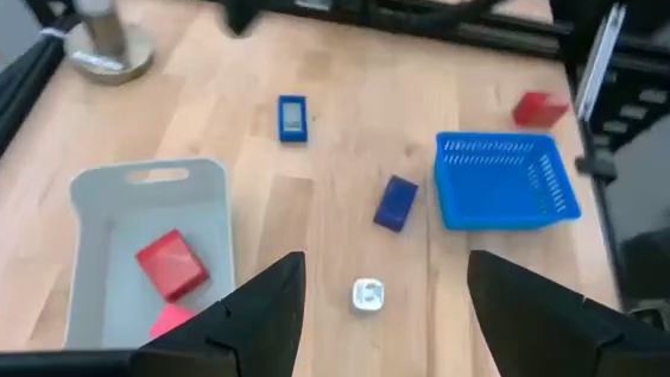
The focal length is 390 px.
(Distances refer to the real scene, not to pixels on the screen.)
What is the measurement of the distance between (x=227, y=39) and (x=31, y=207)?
0.32m

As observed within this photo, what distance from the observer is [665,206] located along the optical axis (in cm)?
137.3

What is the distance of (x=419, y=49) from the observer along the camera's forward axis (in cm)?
59.7

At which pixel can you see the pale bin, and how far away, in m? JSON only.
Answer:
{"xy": [98, 234], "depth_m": 0.382}

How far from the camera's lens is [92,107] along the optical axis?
0.49 meters

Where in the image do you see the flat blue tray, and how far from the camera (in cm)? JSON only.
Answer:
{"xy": [501, 181], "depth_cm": 49.2}

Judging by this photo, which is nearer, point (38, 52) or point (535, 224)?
point (535, 224)

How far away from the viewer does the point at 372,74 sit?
561mm

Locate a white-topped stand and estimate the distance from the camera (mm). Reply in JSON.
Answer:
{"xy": [103, 44], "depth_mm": 483}

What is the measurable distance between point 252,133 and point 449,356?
1.130 ft

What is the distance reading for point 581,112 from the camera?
1.854ft

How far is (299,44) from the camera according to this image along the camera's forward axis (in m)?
0.57

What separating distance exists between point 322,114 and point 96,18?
281 mm

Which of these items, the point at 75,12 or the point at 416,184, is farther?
the point at 75,12

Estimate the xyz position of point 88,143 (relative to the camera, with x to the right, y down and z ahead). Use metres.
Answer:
(-0.290, -0.053, 0.462)

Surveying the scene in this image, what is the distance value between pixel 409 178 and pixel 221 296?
0.847ft

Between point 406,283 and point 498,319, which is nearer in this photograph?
point 498,319

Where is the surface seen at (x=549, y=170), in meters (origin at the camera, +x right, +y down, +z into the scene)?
(0.263, -0.022, 0.460)

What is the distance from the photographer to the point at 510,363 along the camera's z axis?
82 millimetres

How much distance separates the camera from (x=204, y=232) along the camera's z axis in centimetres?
42.1
